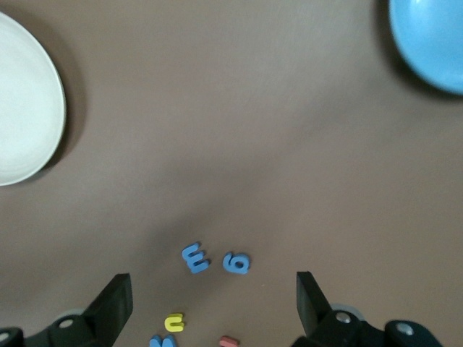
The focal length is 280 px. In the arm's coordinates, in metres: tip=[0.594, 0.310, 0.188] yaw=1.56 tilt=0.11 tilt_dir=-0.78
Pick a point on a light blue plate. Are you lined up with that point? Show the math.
Light blue plate: pixel (427, 25)
Going straight down, the gripper lands at: (234, 192)
Offset right in the picture ≈ 0.206 m
Offset up in the picture ≈ 0.186 m
Picture right, in the arm's axes = (cos(yaw), sin(yaw)) = (cos(1.56), sin(1.56)) = (0.011, 1.000)
Picture up, in the arm's axes = (-sin(yaw), cos(yaw)) = (-1.000, 0.011)
Move = offset right · picture right + offset up · picture up = 0.206 · (0.011, 1.000) + 0.186 · (-1.000, 0.011) = (-0.184, 0.208) m
Target = tip + move = (0.594, 0.310) + (-0.184, 0.208) = (0.410, 0.518) m
Distance to move = √((-0.184)² + 0.208²) = 0.278 m
Lined up (within 0.02 m)? 0.278 ≥ 0.02, so no
